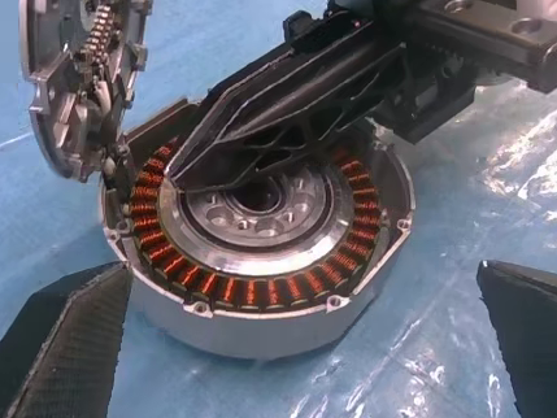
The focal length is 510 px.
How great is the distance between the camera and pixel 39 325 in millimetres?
70

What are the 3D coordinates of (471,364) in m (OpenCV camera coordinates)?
(0.056, 0.046, 0.150)

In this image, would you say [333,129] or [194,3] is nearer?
[333,129]

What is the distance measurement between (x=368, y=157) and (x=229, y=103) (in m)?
0.051

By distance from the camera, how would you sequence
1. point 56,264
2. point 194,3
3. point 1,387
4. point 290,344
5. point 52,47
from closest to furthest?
point 1,387, point 52,47, point 290,344, point 56,264, point 194,3

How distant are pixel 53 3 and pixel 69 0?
0.011 metres

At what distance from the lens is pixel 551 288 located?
0.083 meters

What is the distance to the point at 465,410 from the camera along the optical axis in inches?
5.54

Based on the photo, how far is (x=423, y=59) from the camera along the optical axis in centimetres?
15.0

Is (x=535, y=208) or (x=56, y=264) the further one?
(x=535, y=208)

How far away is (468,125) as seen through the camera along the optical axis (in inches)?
8.73

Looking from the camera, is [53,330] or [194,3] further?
[194,3]

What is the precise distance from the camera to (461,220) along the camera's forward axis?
0.186 metres

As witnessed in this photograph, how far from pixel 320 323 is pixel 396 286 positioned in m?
0.041

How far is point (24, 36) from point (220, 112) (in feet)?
0.196

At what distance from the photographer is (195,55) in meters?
0.248

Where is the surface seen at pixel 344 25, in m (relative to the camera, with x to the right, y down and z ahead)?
(0.020, -0.055, 0.156)

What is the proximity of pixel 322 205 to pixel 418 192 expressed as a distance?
54 millimetres

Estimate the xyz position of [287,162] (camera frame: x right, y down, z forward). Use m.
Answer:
(0.003, -0.013, 0.151)

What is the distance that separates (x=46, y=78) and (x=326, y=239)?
8.5cm

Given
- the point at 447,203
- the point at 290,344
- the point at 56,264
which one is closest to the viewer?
the point at 290,344

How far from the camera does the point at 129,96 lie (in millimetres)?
166

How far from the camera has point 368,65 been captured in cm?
14.4
